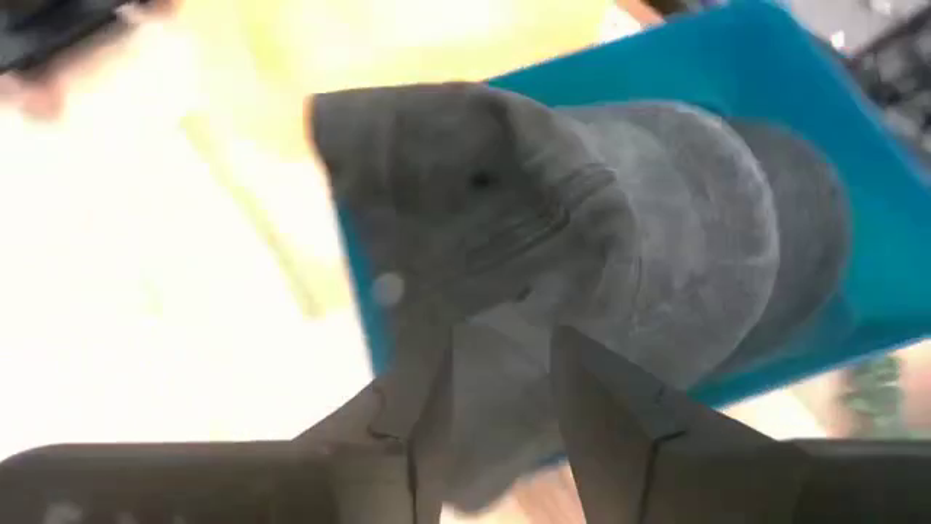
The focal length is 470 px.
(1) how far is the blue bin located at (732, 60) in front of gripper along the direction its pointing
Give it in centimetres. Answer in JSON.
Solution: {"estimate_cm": 19.7}
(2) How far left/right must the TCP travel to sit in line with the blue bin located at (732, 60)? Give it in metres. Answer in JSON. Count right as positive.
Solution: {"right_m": 0.143}
